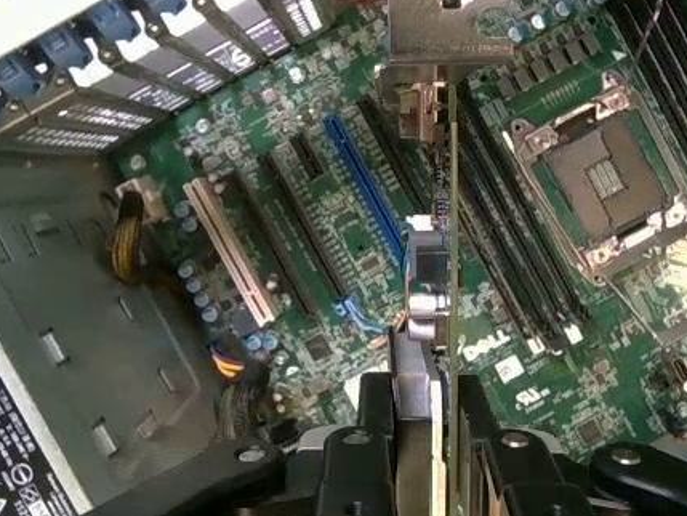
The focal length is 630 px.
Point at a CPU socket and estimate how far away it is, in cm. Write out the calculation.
Pixel: (604, 173)
Edge pixels: (569, 111), (644, 253)
Size in the image = sqrt((644 - 569)^2 + (253 - 111)^2) = 161 px
Real size ≈ 8.6 cm
Distance from the camera = focal length * real size / size in the image = 630 * 8.6 / 161 = 33.7 cm
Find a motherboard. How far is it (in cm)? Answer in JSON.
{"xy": [650, 273], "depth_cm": 34.1}
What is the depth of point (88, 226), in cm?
30.0
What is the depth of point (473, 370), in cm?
34.7
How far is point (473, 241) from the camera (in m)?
0.339
